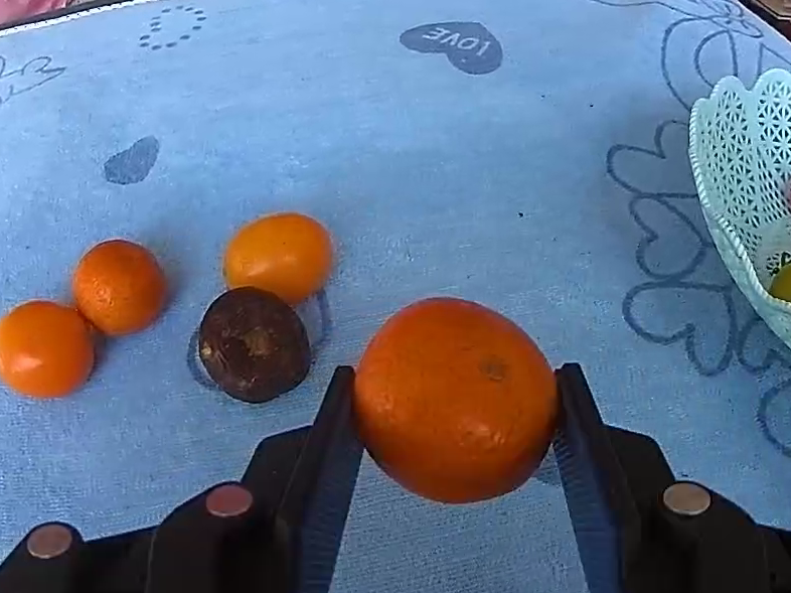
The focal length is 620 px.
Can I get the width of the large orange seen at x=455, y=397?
3.6 centimetres
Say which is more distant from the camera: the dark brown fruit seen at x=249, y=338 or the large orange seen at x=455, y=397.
the dark brown fruit
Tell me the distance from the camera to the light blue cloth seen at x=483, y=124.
33.4 centimetres
